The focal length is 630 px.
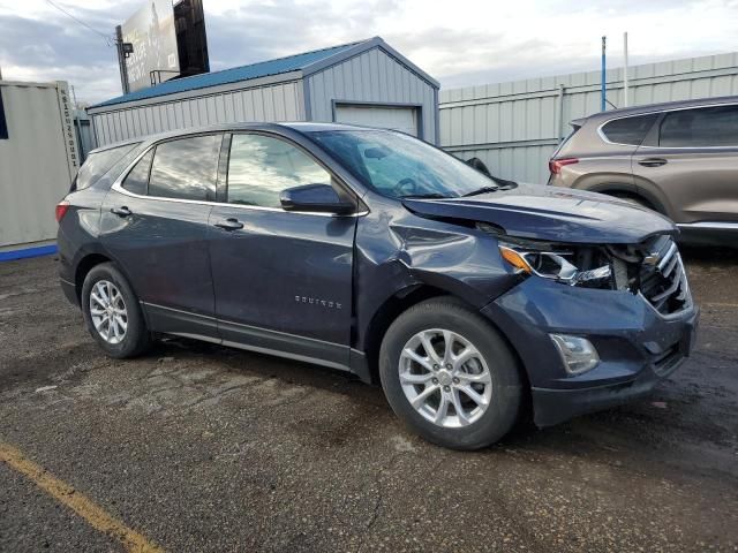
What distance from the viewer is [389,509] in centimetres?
265

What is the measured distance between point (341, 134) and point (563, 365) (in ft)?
6.57

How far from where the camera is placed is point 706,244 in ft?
21.7

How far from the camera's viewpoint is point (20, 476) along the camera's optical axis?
3078 millimetres

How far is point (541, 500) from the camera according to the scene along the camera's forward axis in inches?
105

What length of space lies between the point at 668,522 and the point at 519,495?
1.90ft

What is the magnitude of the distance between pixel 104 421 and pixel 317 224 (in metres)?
1.73

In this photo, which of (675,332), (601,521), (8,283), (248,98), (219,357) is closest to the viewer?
(601,521)

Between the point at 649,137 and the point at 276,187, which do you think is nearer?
the point at 276,187

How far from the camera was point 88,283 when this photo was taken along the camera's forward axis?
4832 millimetres

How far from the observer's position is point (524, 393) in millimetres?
2896

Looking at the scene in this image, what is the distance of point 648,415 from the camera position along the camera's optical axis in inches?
134

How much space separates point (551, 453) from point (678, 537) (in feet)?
2.48

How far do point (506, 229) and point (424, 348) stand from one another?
708 mm

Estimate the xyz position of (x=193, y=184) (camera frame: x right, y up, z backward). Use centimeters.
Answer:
(-116, 61, -416)

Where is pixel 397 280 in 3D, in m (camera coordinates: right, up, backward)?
(0.14, -0.02, -3.13)

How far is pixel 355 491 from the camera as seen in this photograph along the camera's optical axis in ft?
9.21

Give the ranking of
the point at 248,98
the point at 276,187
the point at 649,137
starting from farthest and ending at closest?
the point at 248,98 → the point at 649,137 → the point at 276,187

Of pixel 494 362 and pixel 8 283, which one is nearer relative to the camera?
pixel 494 362

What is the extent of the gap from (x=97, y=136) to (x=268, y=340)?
12.3 meters

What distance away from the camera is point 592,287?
280cm

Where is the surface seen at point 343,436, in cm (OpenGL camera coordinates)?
(-14, -85, -334)

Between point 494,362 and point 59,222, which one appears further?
point 59,222
